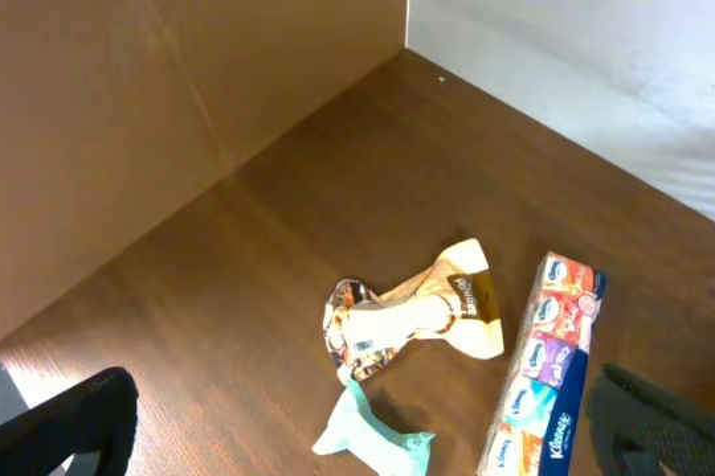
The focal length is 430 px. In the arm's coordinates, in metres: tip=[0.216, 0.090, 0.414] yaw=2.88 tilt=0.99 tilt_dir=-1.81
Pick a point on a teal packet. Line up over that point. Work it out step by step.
Teal packet: pixel (393, 451)
Going straight down, the gripper lands at: (384, 472)
Error right in the picture: about 0.011 m
Error up in the picture: about 0.016 m
Picture right, in the arm's axes = (cos(yaw), sin(yaw)) = (cos(2.88), sin(2.88)) = (-0.966, 0.259)
Picture up, in the arm's axes = (-sin(yaw), cos(yaw)) = (-0.259, -0.966)
Move = error right * picture right + error up * picture up = 0.011 * (-0.966, 0.259) + 0.016 * (-0.259, -0.966) = (-0.015, -0.013) m
Target = tip + move = (0.216, 0.090) + (-0.015, -0.013) = (0.201, 0.077) m
Length of the move = sqrt((-0.015)^2 + (-0.013)^2) = 0.01985 m
Lined up before moving (within 0.02 m)? 0.01985 < 0.02, so yes
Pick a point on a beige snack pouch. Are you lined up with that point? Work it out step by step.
Beige snack pouch: pixel (440, 306)
Going straight down, the gripper lands at: (384, 472)
Error right in the picture: about 0.068 m
Error up in the picture: about 0.177 m
Picture right, in the arm's axes = (cos(yaw), sin(yaw)) = (cos(2.88), sin(2.88)) = (-0.966, 0.259)
Picture up, in the arm's axes = (-sin(yaw), cos(yaw)) = (-0.259, -0.966)
Move = error right * picture right + error up * picture up = 0.068 * (-0.966, 0.259) + 0.177 * (-0.259, -0.966) = (-0.112, -0.153) m
Target = tip + move = (0.216, 0.090) + (-0.112, -0.153) = (0.104, -0.063) m
Length of the move = sqrt((-0.112)^2 + (-0.153)^2) = 0.190 m
Lined up (within 0.02 m)? 0.190 >= 0.02, so no
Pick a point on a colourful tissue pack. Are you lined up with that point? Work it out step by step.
Colourful tissue pack: pixel (534, 425)
Going straight down, the gripper lands at: (384, 472)
Error right in the picture: about 0.153 m
Error up in the picture: about 0.041 m
Picture right, in the arm's axes = (cos(yaw), sin(yaw)) = (cos(2.88), sin(2.88)) = (-0.966, 0.259)
Picture up, in the arm's axes = (-sin(yaw), cos(yaw)) = (-0.259, -0.966)
Move = error right * picture right + error up * picture up = 0.153 * (-0.966, 0.259) + 0.041 * (-0.259, -0.966) = (-0.158, 0.000) m
Target = tip + move = (0.216, 0.090) + (-0.158, 0.000) = (0.058, 0.090) m
Length of the move = sqrt((-0.158)^2 + 0.000^2) = 0.158 m
Lined up (within 0.02 m)? 0.158 >= 0.02, so no
